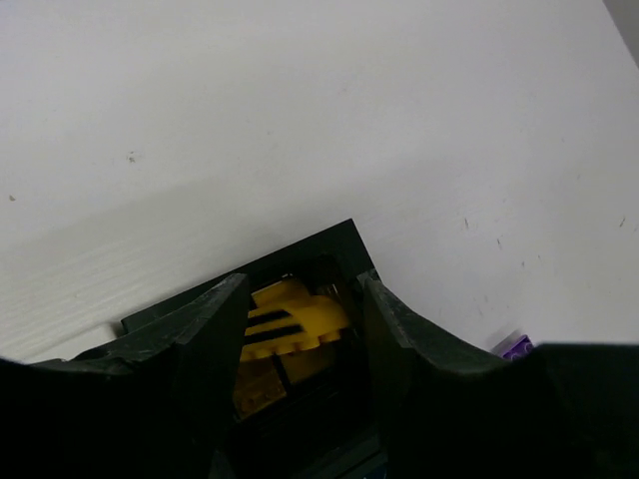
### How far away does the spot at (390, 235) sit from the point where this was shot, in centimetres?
32.6 centimetres

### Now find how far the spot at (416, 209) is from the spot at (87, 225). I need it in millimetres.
255 millimetres

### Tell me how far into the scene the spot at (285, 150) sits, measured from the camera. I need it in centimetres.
31.7 centimetres

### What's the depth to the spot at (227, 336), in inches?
4.8 inches

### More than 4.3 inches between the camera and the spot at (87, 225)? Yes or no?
yes

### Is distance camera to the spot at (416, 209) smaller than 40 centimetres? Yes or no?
yes

